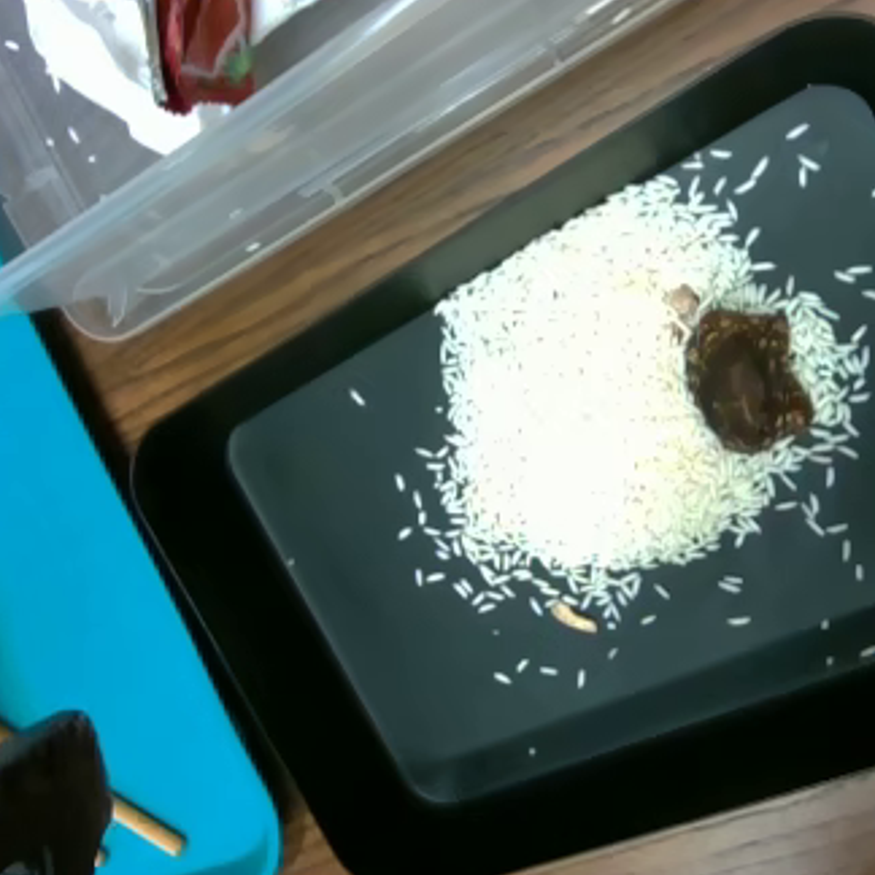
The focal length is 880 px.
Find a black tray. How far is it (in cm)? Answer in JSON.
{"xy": [468, 779], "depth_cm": 33.2}
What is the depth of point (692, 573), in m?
0.285
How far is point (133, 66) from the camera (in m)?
0.271
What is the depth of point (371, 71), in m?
0.213
